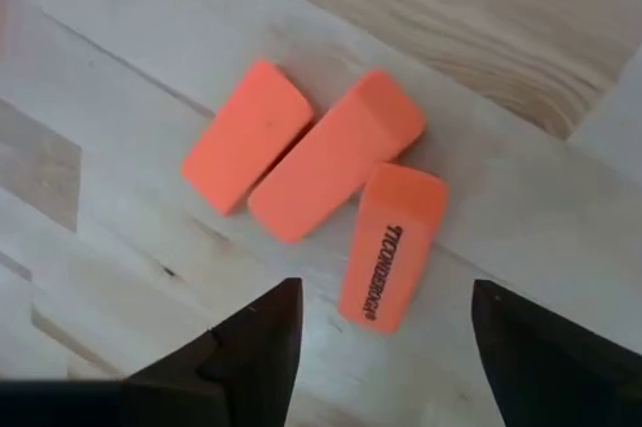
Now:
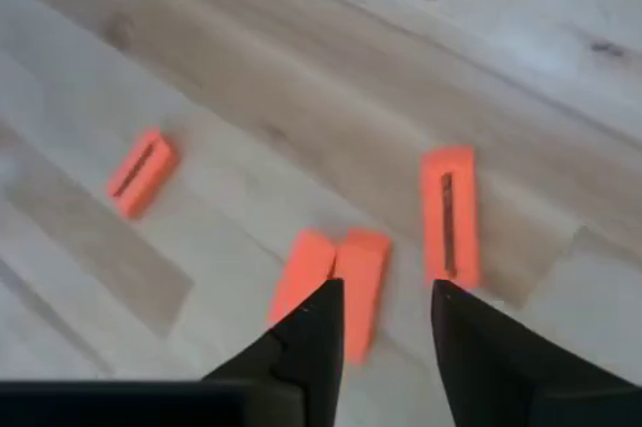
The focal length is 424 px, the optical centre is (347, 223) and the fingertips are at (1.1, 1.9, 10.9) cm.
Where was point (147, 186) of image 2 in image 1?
out of view
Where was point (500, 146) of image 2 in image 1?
out of view
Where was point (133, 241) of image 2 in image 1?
out of view
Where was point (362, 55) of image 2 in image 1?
out of view
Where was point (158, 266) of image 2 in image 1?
[28, 133]
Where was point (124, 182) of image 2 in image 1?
out of view
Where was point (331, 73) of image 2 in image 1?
out of view
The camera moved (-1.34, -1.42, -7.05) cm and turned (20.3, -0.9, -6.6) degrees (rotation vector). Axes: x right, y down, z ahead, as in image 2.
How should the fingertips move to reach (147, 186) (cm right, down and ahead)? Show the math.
Same point in image 1: out of view, so can't triangulate
Depth by eye ≈ 23.1 cm
Right of the camera = (x - centre x) * depth / focal length = (147 - 347) * 23.1 / 424 = -10.9 cm
Down from the camera = (y - centre y) * depth / focal length = (186 - 223) * 23.1 / 424 = -2.0 cm
Offset = (right, down, depth) - fingertips = (-10.9, -2.0, 23.1) - (1.1, 1.9, 10.9) = (-12.0, -3.9, 12.2) cm
If I closed now, would that point be between the fingertips? no
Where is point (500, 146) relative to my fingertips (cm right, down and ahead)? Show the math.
Same point in image 1: out of view, so can't triangulate
Depth by eye ≈ 17.0 cm
Right of the camera = (x - centre x) * depth / focal length = (500 - 347) * 17.0 / 424 = 6.1 cm
Down from the camera = (y - centre y) * depth / focal length = (146 - 223) * 17.0 / 424 = -3.1 cm
Offset = (right, down, depth) - fingertips = (6.1, -3.1, 17.0) - (1.1, 1.9, 10.9) = (5.0, -5.0, 6.1) cm
If I closed now, would that point be between the fingertips? no
